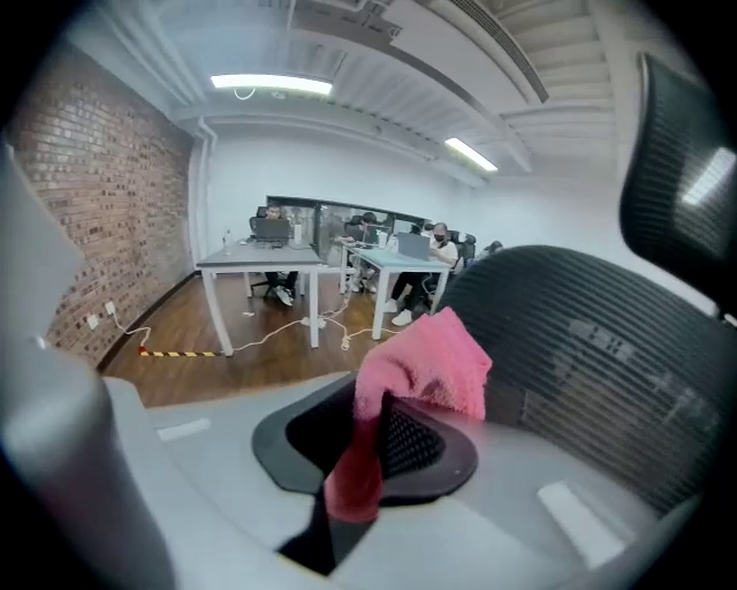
How far back from the lens is the pink cloth at (420, 363)?
Answer:
0.3 feet
Measured from the camera, is the spot at (393, 195) farther than the spot at (280, 174)? Yes or no?
Answer:
Yes
How far off is the spot at (503, 174) from whoever took this picture?
Answer:
8.6 feet
Say the depth of the spot at (375, 335).
Answer:
5.2 feet
